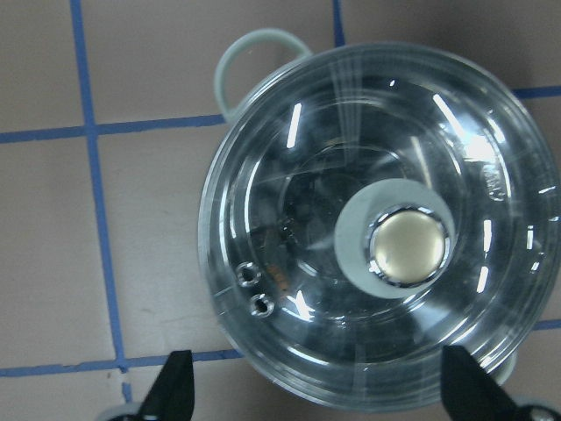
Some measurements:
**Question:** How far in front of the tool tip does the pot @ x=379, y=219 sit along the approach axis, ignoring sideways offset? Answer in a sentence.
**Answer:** The forward offset of the pot from the gripper's fingertips along the gripper's pointing direction is 6.1 cm.

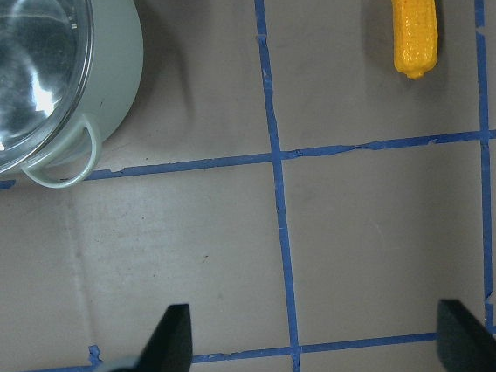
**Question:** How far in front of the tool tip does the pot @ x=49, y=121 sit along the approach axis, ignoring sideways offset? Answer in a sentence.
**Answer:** The forward offset of the pot from the gripper's fingertips along the gripper's pointing direction is 17.3 cm.

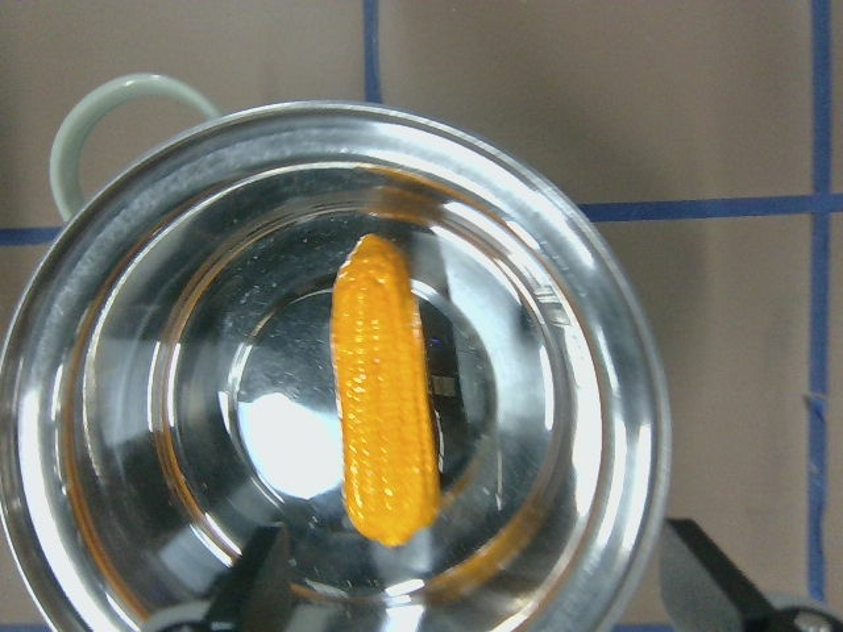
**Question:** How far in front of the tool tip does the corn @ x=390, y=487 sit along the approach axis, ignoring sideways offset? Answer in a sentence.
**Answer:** The forward offset of the corn from the gripper's fingertips along the gripper's pointing direction is 9.1 cm.

